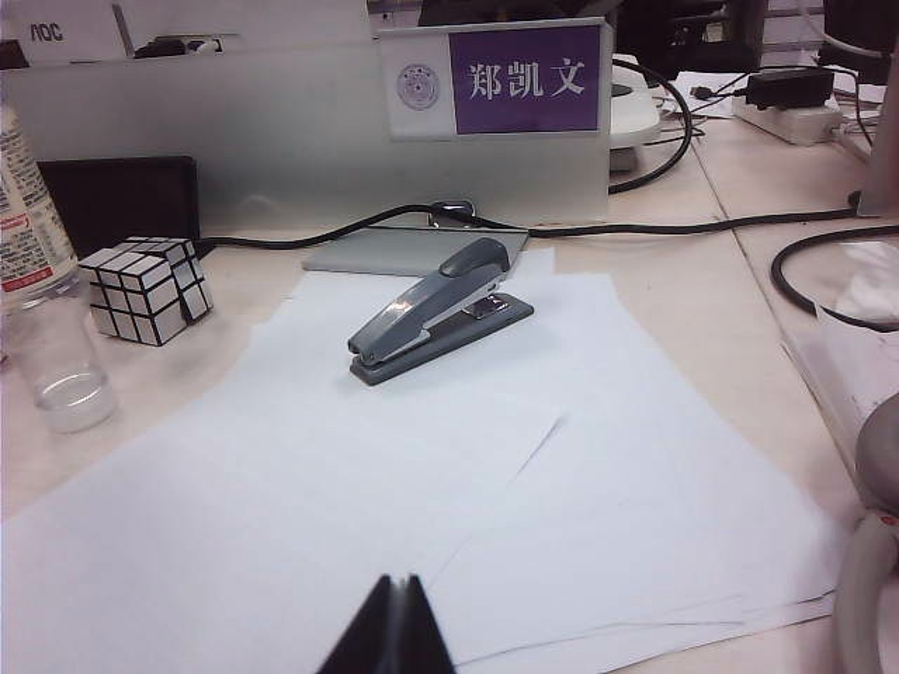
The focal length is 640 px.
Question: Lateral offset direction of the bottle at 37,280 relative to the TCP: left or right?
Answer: That's left.

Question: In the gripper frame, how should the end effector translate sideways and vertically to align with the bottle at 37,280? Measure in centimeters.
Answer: It's 21.1cm left and 6.6cm down in the gripper's frame.

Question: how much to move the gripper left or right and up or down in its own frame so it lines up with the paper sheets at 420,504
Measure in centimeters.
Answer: Move 1.2cm left and 14.8cm down.

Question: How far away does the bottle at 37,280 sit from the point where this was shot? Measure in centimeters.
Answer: It's about 32.9cm away.

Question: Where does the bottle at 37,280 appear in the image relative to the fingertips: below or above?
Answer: The bottle at 37,280 appears above the fingertips in the image.

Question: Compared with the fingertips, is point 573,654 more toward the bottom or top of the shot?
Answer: Point 573,654 is closer to the bottom edge than the fingertips.

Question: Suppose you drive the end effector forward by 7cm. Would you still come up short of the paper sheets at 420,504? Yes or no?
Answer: Yes.

